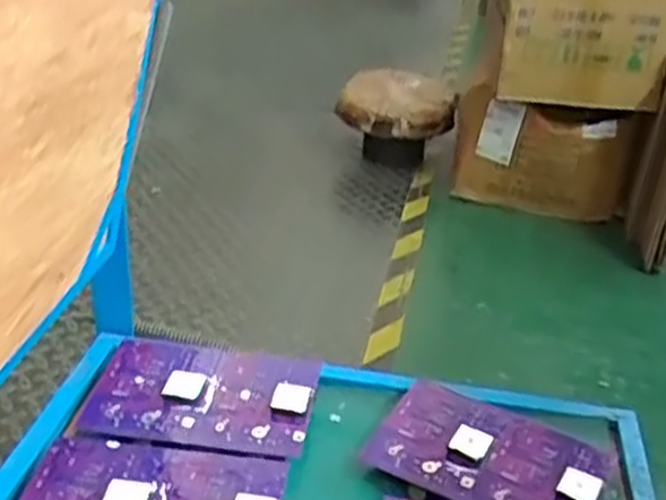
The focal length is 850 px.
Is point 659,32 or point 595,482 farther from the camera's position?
point 659,32

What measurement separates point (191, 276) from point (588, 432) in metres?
0.885

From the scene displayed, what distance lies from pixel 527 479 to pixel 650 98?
97.8cm

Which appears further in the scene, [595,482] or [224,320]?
[224,320]

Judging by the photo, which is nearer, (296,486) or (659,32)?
(296,486)

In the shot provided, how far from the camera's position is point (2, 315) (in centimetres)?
62.0

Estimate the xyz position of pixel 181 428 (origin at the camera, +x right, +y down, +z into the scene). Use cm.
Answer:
(-13.4, 15.8, 76.2)

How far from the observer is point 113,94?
70.1 cm

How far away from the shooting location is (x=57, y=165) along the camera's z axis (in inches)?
24.73

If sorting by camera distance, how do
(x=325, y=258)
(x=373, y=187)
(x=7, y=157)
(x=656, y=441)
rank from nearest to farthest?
(x=7, y=157)
(x=656, y=441)
(x=325, y=258)
(x=373, y=187)

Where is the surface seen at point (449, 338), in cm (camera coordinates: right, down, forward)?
(18.5, 14.1, 134.4)

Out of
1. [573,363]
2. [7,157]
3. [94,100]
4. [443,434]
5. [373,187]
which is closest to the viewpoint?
[7,157]

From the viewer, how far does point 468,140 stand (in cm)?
181.6

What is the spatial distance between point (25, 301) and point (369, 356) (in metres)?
0.783

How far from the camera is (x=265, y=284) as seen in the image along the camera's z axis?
4.963 feet

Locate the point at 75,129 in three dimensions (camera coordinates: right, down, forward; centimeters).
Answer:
(-19.1, -8.9, 64.3)

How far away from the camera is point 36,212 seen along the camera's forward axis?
0.611 meters

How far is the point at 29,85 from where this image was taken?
536 mm

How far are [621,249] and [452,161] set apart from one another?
1.347 feet

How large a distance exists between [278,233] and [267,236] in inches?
0.87

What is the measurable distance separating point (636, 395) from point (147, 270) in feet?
2.771

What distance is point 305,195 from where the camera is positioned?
1.707m

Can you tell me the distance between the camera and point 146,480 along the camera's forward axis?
2.263 ft
